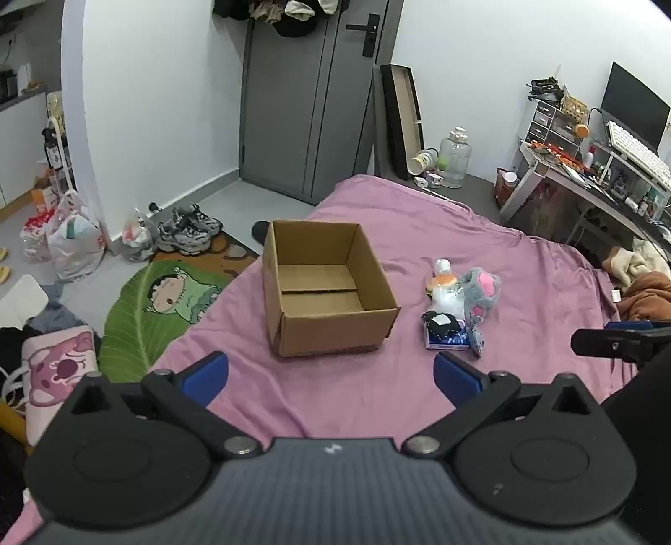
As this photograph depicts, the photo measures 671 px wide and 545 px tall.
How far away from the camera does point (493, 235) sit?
76.2cm

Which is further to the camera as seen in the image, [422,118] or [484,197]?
[422,118]

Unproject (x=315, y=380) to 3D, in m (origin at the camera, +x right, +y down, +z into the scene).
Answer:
(-0.022, 0.141, 0.420)

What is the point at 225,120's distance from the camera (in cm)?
148.7

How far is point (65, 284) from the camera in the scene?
98.6 centimetres

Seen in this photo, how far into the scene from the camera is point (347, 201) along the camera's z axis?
0.780m

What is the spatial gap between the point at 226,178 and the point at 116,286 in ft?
3.095

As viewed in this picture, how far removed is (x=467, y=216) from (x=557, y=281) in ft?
1.029

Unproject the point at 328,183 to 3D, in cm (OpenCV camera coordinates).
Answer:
(-1.7, -51.1, 161.4)

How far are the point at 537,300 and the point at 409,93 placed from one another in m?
1.003

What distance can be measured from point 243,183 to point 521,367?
1.765 m

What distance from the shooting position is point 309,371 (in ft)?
1.407

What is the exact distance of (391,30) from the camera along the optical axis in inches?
39.67

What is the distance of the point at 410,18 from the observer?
0.945 metres

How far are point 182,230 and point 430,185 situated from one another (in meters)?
1.007

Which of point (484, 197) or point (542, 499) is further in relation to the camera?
point (484, 197)

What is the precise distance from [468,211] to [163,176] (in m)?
1.317

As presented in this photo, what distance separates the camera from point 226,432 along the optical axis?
6.3 cm

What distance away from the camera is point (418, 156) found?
3.595ft

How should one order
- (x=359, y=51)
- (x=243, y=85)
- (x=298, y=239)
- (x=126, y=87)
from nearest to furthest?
(x=298, y=239) → (x=126, y=87) → (x=359, y=51) → (x=243, y=85)

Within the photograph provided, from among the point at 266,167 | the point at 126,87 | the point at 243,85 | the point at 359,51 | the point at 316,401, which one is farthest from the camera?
the point at 266,167

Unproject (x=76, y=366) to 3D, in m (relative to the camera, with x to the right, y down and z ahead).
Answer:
(-0.759, 0.261, 0.673)

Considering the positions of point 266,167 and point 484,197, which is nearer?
point 484,197
